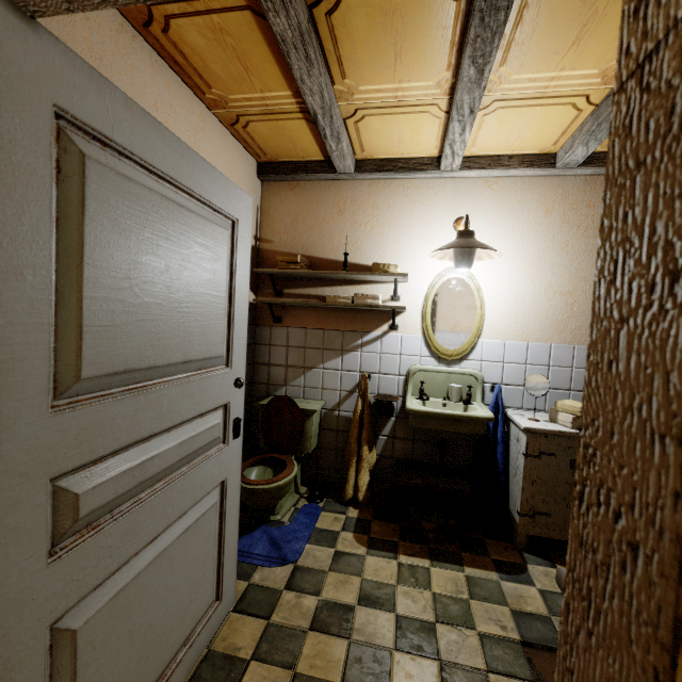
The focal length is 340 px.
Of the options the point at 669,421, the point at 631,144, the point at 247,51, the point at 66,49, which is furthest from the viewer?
the point at 247,51

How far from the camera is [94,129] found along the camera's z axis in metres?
0.85

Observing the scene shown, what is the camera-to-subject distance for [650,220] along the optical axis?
16.1 inches

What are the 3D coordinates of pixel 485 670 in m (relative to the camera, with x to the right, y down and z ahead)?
(0.66, 1.50, 1.55)

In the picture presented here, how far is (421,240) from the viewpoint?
9.61 feet

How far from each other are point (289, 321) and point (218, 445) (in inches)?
68.8

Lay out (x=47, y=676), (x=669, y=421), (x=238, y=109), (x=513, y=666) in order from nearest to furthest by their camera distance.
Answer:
(x=669, y=421)
(x=47, y=676)
(x=513, y=666)
(x=238, y=109)

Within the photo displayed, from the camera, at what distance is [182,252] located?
3.94 feet

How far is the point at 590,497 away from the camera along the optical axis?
49cm

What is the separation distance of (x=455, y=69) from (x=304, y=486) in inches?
128

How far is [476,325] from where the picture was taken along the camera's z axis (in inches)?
111

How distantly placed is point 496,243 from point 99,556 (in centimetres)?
304

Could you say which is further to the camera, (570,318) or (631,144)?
(570,318)

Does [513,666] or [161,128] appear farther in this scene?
[513,666]

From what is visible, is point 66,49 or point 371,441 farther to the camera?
point 371,441

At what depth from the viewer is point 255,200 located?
121 inches

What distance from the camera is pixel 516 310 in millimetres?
2809

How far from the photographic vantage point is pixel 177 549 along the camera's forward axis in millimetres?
1291

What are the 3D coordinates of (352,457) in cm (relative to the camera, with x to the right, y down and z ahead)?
(10, 100, 291)

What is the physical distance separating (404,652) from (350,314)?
7.41 ft

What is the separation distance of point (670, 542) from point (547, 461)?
2.39 m

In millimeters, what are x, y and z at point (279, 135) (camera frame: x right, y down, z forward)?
(-467, -1564, 2600)

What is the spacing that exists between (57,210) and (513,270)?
2898mm
